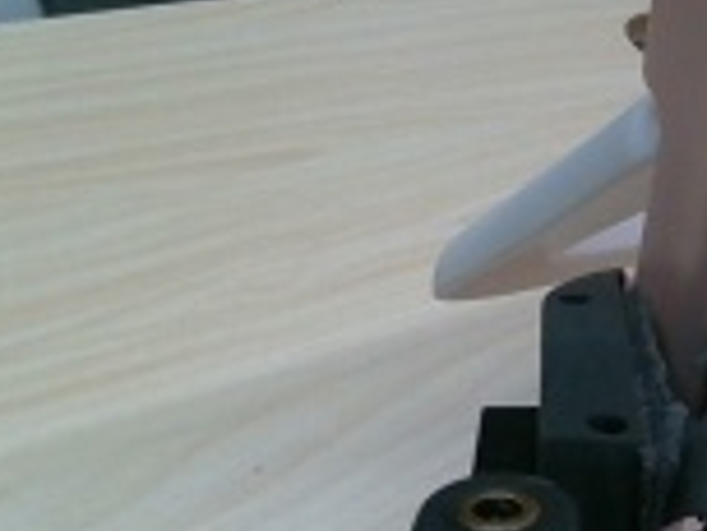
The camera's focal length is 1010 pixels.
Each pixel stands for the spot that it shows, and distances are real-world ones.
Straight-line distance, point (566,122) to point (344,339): 16 cm.
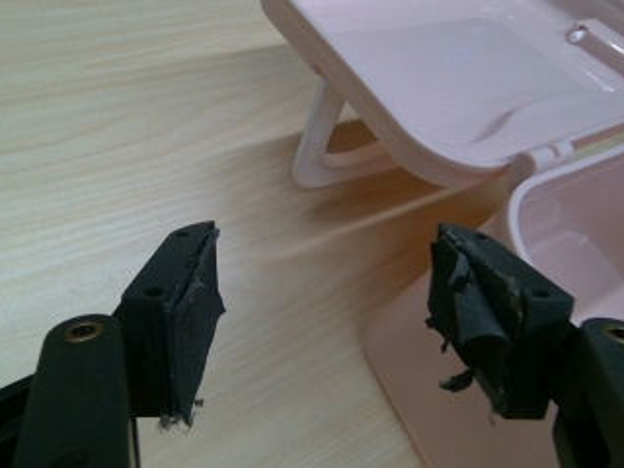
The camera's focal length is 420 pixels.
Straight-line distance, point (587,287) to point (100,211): 31 cm.
